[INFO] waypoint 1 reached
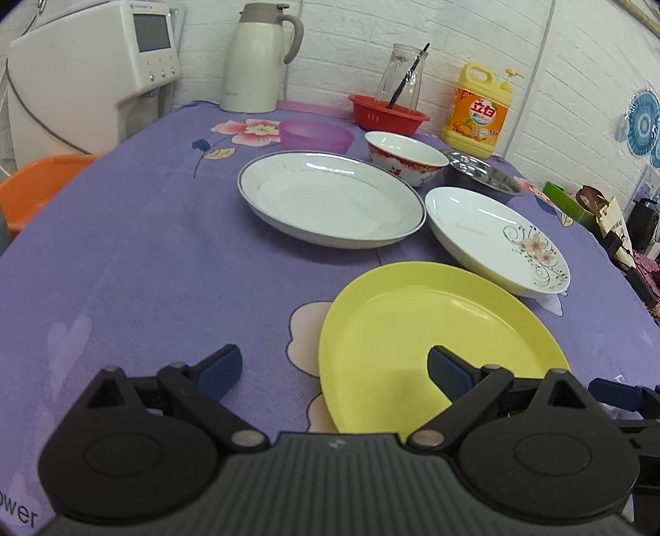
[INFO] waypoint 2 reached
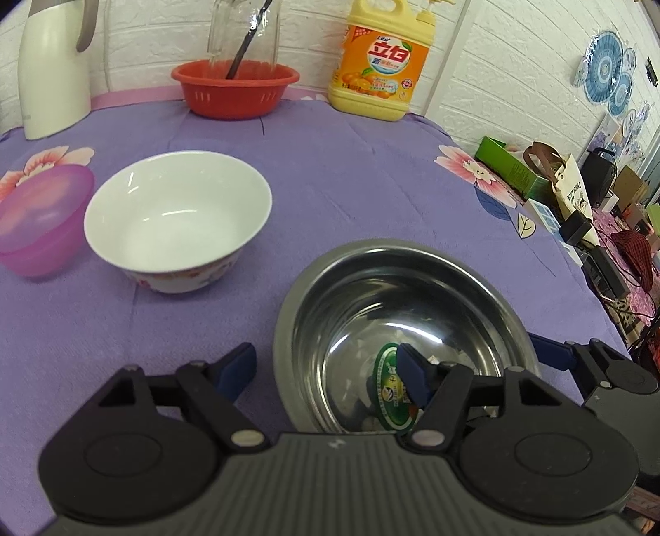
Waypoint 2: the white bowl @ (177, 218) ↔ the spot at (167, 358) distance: 10 cm.
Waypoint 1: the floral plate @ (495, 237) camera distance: 32 cm.
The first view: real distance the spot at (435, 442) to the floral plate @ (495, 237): 32 cm.
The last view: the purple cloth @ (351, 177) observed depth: 31 cm.
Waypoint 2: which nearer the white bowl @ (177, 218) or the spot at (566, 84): The white bowl @ (177, 218).
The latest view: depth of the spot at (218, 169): 19 cm.
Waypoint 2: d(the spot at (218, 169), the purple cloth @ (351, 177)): 15 cm.
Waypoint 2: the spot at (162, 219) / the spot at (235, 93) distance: 22 cm.
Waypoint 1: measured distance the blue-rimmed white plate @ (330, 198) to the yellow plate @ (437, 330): 17 cm.
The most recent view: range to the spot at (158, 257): 17 cm.
